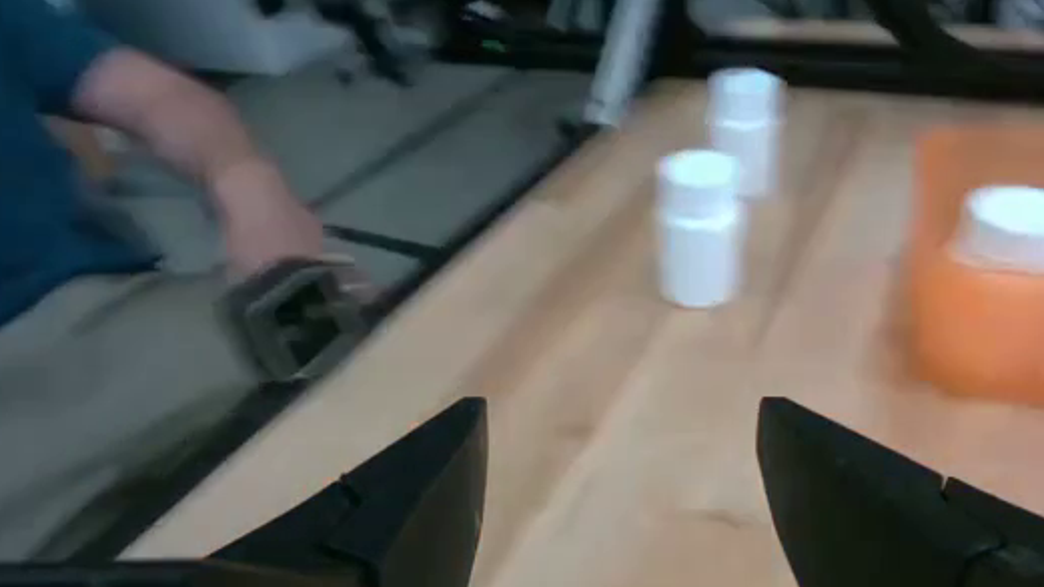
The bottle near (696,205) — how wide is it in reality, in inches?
1.6 in
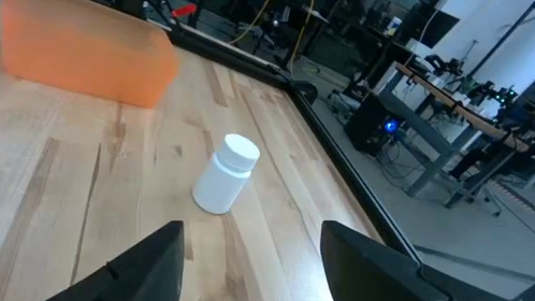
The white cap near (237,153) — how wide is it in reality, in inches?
1.3 in
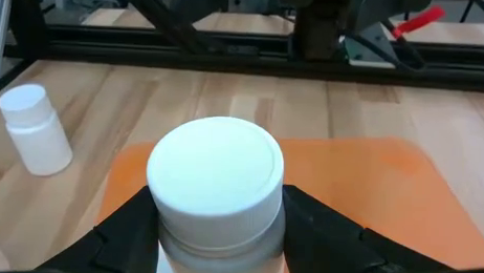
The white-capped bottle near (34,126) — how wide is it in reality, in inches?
1.5 in
